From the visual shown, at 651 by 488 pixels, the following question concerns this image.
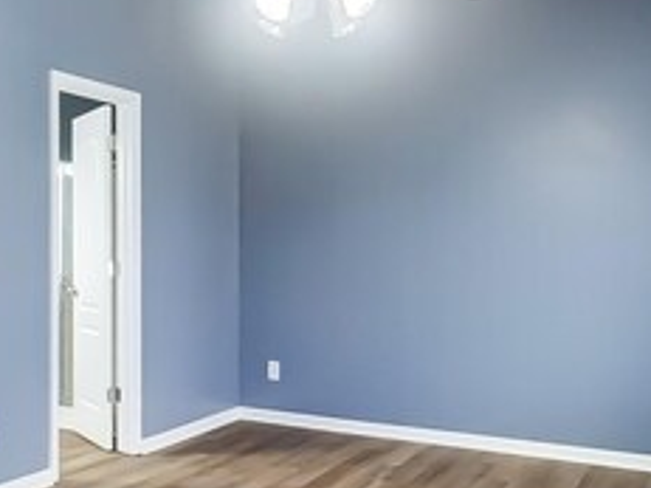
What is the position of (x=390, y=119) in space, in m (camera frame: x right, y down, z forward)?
(0.40, -0.79, 5.81)

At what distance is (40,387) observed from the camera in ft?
13.9

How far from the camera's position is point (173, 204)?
17.8ft

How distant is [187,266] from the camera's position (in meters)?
5.55

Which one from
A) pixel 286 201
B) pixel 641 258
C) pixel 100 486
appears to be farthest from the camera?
pixel 286 201

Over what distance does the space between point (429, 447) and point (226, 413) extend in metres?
1.47

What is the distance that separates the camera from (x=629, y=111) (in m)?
5.22

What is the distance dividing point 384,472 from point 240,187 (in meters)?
2.38

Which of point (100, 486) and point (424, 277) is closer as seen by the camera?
point (100, 486)

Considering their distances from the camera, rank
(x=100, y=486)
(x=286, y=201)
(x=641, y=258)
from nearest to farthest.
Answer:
1. (x=100, y=486)
2. (x=641, y=258)
3. (x=286, y=201)

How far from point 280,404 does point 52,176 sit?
2551 mm

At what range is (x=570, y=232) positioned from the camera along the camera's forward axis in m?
5.31

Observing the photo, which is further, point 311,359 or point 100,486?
point 311,359

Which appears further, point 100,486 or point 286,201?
point 286,201

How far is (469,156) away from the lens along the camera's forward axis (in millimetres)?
5586

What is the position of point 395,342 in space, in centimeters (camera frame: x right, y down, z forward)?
(45, 67, 575)

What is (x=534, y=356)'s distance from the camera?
538cm

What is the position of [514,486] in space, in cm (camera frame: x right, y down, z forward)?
(101, 133, 467)

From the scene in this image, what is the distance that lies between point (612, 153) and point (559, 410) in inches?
60.9

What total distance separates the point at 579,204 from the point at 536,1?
124cm

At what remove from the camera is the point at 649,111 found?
5.18 meters

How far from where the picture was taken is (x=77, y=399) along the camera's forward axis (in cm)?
555

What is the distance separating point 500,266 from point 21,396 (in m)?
2.99
